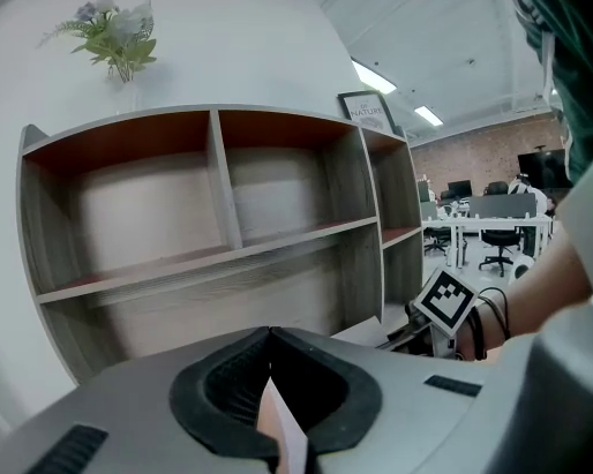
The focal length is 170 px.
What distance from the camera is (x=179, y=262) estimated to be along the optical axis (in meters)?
0.190

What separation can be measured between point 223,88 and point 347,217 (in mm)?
434

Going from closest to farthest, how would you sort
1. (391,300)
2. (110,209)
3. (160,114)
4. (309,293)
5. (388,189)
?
(160,114), (110,209), (309,293), (388,189), (391,300)

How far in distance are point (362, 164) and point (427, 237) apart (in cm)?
431.4

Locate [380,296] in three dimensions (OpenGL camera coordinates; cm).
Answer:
(20.4, -14.1, -39.5)

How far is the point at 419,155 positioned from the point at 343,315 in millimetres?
6046

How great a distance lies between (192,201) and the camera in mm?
292

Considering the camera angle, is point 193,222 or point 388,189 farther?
point 388,189

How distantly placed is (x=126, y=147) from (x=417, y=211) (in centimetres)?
72.4

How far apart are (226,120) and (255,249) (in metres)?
0.208

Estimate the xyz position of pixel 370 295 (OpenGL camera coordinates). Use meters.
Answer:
(0.190, -0.145, -0.419)

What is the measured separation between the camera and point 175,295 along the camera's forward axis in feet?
0.919

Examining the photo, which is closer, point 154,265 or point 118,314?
point 154,265

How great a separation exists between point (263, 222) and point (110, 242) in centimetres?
31.2

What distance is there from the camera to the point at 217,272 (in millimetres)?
322

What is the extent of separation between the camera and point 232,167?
33.6 cm

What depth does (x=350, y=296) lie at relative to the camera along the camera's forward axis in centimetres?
48.7

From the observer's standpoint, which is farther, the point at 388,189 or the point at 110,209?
the point at 388,189

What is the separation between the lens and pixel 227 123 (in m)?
0.241

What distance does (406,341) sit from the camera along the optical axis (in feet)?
0.621

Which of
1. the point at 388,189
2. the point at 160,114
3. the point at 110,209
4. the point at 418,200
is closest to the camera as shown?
the point at 160,114

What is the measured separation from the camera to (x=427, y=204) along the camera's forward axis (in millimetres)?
2130

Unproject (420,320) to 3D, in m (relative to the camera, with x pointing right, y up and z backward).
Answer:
(0.163, -0.103, -0.193)
